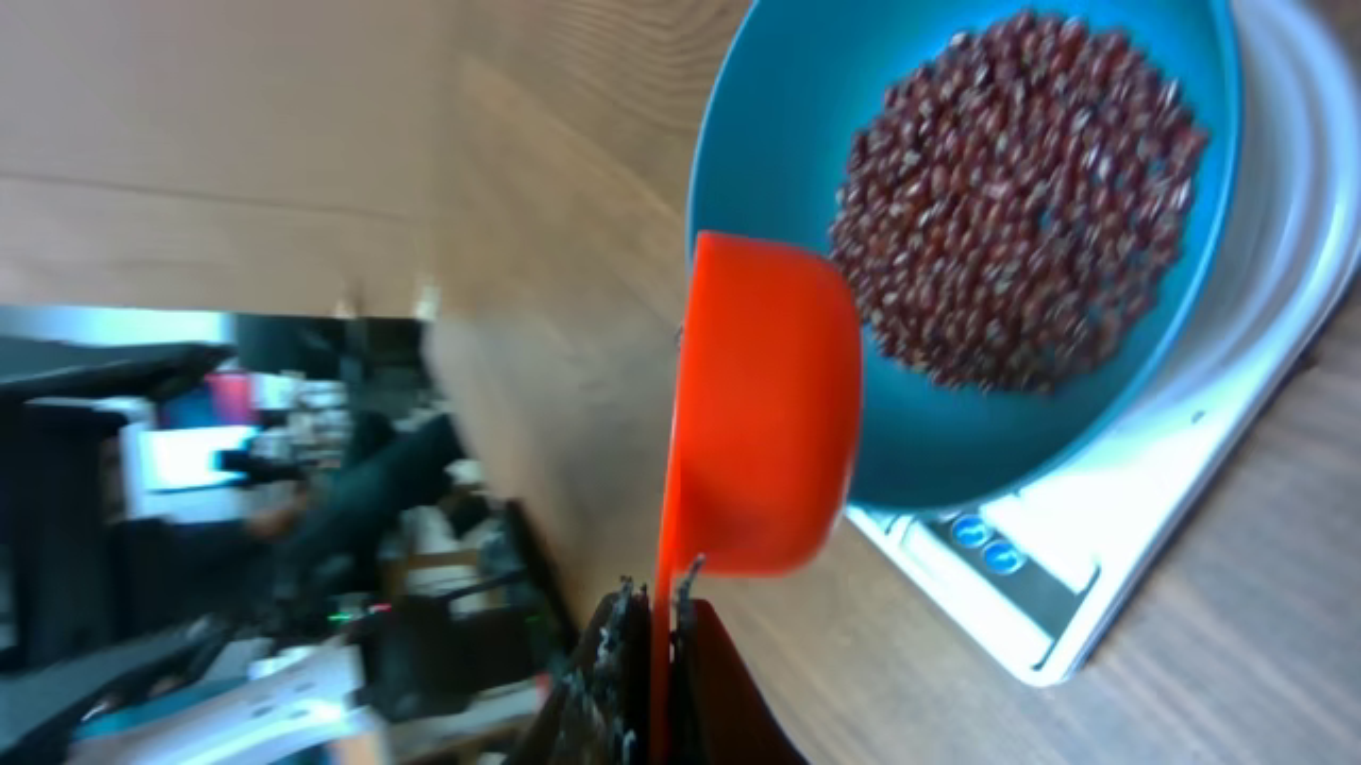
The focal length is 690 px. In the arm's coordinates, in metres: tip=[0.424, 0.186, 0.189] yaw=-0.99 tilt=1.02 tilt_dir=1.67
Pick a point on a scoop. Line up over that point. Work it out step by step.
Scoop: pixel (768, 375)
Where the gripper would land: (1190, 495)
Gap right in the picture ≈ 0.001 m
Gap up in the picture ≈ 0.036 m
Picture right, in the arm's axes = (cos(yaw), sin(yaw)) = (cos(-0.99), sin(-0.99)) = (0.549, -0.836)
Picture up, in the arm's axes = (-sin(yaw), cos(yaw)) = (0.836, 0.549)
Move = gap right × picture right + gap up × picture up = 0.001 × (0.549, -0.836) + 0.036 × (0.836, 0.549) = (0.031, 0.019) m
Target = tip + move = (0.424, 0.186) + (0.031, 0.019) = (0.455, 0.205) m
Length of the move = √(0.031² + 0.019²) = 0.036 m
Lined up before the move (within 0.02 m)? 0.036 ≥ 0.02, so no
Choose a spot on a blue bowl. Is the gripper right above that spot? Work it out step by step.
Blue bowl: pixel (958, 445)
Where the gripper would land: (1190, 495)
Gap right in the picture ≈ -0.049 m
Gap up in the picture ≈ 0.012 m
Picture right, in the arm's axes = (cos(yaw), sin(yaw)) = (cos(-0.99), sin(-0.99)) = (0.549, -0.836)
Picture up, in the arm's axes = (-sin(yaw), cos(yaw)) = (0.836, 0.549)
Move = gap right × picture right + gap up × picture up = -0.049 × (0.549, -0.836) + 0.012 × (0.836, 0.549) = (-0.017, 0.048) m
Target = tip + move = (0.424, 0.186) + (-0.017, 0.048) = (0.407, 0.234) m
Length of the move = √((-0.017)² + 0.048²) = 0.051 m
Lined up (within 0.02 m)? 0.051 ≥ 0.02, so no
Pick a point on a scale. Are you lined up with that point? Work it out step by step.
Scale: pixel (1028, 564)
Where the gripper would land: (1190, 495)
Gap right in the picture ≈ -0.047 m
Gap up in the picture ≈ -0.031 m
Picture right, in the arm's axes = (cos(yaw), sin(yaw)) = (cos(-0.99), sin(-0.99)) = (0.549, -0.836)
Picture up, in the arm's axes = (-sin(yaw), cos(yaw)) = (0.836, 0.549)
Move = gap right × picture right + gap up × picture up = -0.047 × (0.549, -0.836) + (-0.031) × (0.836, 0.549) = (-0.052, 0.022) m
Target = tip + move = (0.424, 0.186) + (-0.052, 0.022) = (0.372, 0.208) m
Length of the move = √((-0.052)² + 0.022²) = 0.056 m
Lined up (within 0.02 m)? 0.056 ≥ 0.02, so no
